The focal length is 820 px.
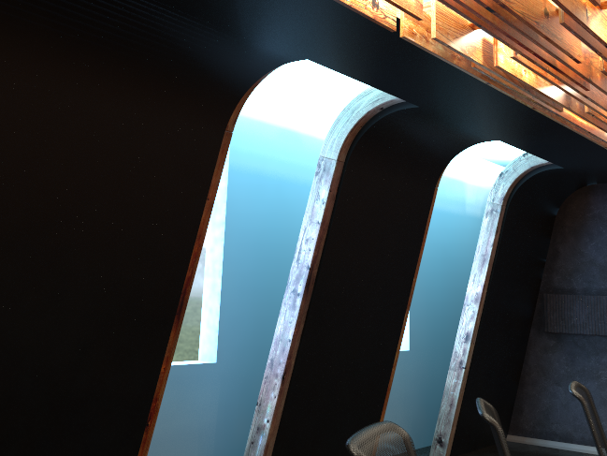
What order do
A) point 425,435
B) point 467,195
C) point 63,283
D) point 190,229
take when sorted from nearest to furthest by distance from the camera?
1. point 63,283
2. point 190,229
3. point 425,435
4. point 467,195

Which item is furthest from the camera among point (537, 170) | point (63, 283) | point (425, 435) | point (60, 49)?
point (425, 435)

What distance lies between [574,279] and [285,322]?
198 inches

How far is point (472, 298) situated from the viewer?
30.5 feet

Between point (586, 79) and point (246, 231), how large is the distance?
11.7ft

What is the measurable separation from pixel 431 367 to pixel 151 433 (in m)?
5.26

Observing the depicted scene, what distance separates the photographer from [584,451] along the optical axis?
33.3 ft

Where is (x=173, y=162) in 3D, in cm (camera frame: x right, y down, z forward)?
(-80, -40, 506)

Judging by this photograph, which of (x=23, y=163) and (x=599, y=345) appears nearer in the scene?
(x=23, y=163)

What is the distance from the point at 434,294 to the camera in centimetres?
1035

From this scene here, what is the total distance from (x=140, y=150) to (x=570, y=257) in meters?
6.99

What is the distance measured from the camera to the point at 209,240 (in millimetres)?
7273

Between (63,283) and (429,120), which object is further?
(429,120)

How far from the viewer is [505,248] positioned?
9.42 meters

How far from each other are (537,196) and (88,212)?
6403 mm

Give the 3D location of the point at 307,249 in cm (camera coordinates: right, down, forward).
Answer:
(3, 16, 657)

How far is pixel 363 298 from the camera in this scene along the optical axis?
7229mm

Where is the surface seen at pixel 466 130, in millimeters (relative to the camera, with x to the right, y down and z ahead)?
(1400, -826, 7045)

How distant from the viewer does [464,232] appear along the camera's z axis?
11.1 meters

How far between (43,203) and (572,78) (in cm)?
306

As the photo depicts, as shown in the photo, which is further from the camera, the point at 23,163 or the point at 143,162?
the point at 143,162

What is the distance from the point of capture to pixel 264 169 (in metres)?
7.63

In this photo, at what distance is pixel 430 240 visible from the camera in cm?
1032
